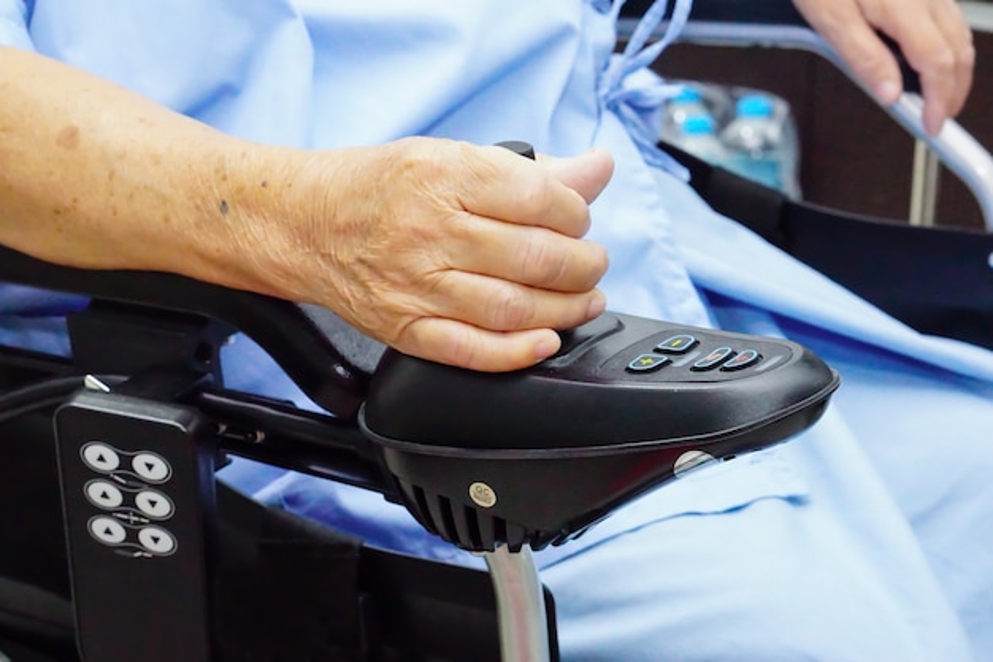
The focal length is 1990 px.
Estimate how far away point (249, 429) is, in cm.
69.1
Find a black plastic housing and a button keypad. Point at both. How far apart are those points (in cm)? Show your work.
Black plastic housing: at (578, 429), depth: about 60.6 cm
Button keypad: at (129, 500), depth: about 67.8 cm
Difference in the image plane: about 15.3 cm
Depth difference = 67.8 - 60.6 = 7.2 cm
Straight-line distance = sqrt(difference in the image plane^2 + depth difference^2) = sqrt(15.3^2 + 7.2^2) = 16.9 cm
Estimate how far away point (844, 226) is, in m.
0.988
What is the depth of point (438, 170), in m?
0.629
